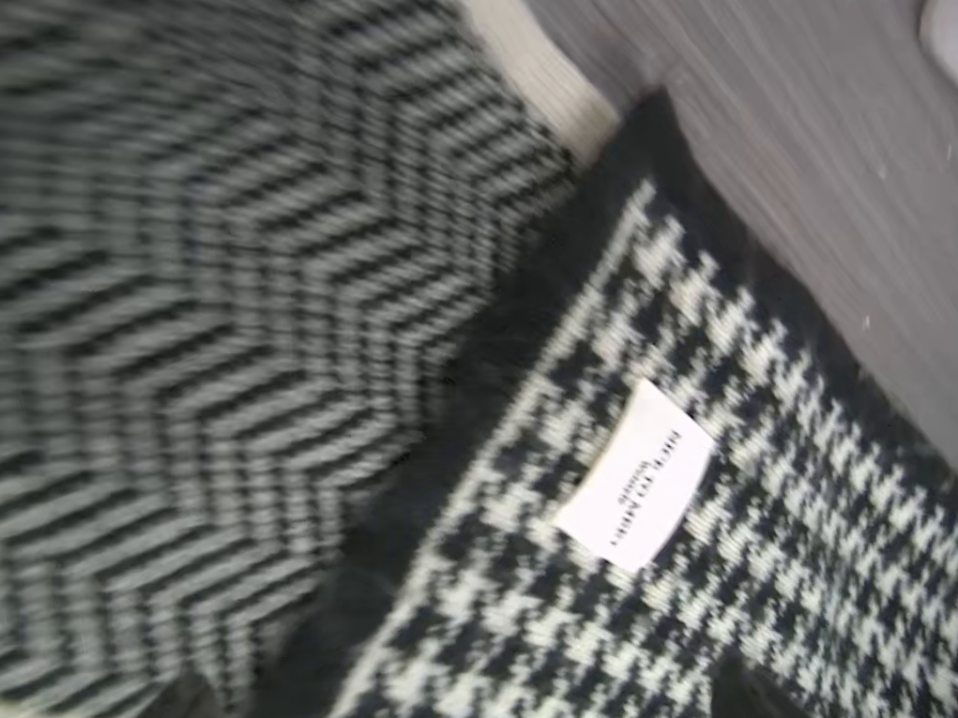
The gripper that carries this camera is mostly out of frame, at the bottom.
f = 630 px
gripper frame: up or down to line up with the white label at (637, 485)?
down
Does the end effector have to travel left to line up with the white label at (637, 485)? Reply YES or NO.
NO.
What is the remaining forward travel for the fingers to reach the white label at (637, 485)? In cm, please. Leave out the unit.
9.3
